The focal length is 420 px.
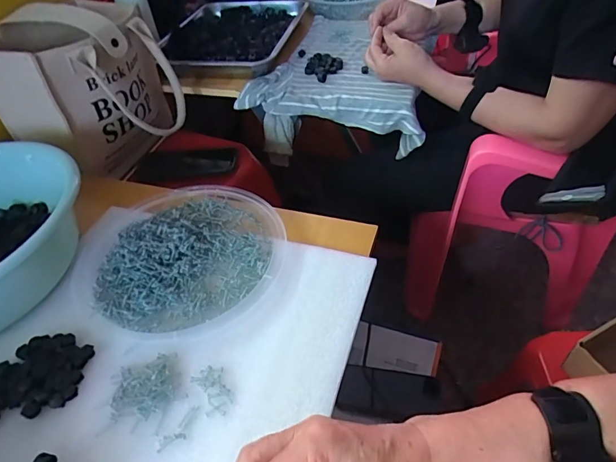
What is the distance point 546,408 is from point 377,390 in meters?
0.47

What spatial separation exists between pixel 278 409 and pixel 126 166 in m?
0.55

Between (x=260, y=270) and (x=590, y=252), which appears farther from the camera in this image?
(x=590, y=252)

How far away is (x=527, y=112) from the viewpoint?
23.35 inches

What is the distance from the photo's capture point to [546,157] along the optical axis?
0.61m

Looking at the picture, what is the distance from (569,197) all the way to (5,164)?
29.34 inches

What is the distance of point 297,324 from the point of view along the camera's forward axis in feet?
1.49

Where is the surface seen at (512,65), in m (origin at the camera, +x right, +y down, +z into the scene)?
(0.320, -0.258, 0.637)

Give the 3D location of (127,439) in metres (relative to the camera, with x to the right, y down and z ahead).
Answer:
(-0.161, 0.188, 0.383)

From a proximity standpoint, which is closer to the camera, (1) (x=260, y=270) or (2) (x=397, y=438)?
(2) (x=397, y=438)

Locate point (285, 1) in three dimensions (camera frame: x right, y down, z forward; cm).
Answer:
(-5.0, -52.0, 94.8)

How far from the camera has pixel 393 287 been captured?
3.779 ft

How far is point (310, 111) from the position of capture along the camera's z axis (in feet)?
2.32

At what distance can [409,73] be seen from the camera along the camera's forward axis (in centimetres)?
68.3

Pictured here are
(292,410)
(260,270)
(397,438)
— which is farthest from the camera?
(260,270)

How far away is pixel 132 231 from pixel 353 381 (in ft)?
1.49

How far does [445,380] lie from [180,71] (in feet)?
2.73

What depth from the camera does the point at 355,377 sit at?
0.75 metres

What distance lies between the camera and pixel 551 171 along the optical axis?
624 mm

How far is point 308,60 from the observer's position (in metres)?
0.79

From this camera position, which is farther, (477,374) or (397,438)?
(477,374)

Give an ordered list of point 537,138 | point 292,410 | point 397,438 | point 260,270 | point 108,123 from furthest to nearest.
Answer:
point 108,123 > point 537,138 > point 260,270 > point 292,410 > point 397,438

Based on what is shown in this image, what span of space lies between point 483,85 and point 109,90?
575mm
